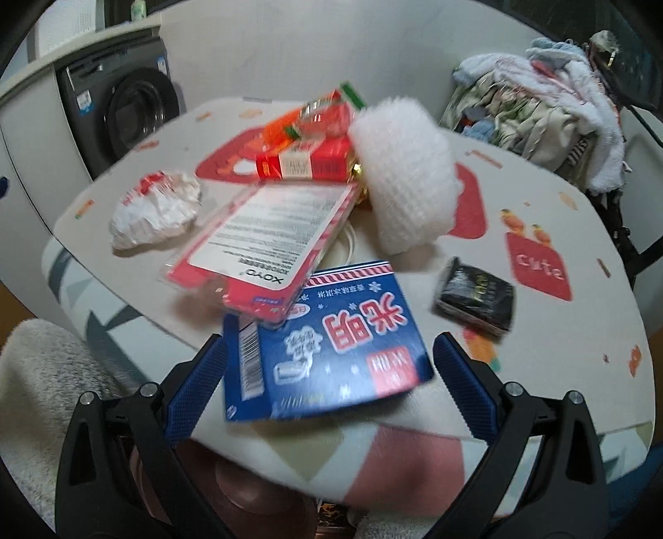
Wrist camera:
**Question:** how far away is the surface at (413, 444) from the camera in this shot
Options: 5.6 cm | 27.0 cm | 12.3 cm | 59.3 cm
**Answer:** 12.3 cm

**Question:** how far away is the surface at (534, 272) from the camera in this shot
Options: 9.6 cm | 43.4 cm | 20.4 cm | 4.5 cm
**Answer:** 20.4 cm

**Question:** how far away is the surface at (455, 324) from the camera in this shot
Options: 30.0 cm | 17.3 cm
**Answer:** 17.3 cm

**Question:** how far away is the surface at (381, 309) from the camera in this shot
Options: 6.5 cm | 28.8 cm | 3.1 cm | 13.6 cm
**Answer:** 13.6 cm

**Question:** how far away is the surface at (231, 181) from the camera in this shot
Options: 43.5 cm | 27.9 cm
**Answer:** 27.9 cm

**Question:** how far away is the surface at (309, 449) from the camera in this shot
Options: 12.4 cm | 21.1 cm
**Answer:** 12.4 cm

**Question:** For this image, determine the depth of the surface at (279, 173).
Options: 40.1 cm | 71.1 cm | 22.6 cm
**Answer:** 22.6 cm

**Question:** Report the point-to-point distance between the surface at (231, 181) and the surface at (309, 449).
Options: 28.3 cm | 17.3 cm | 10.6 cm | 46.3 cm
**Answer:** 28.3 cm

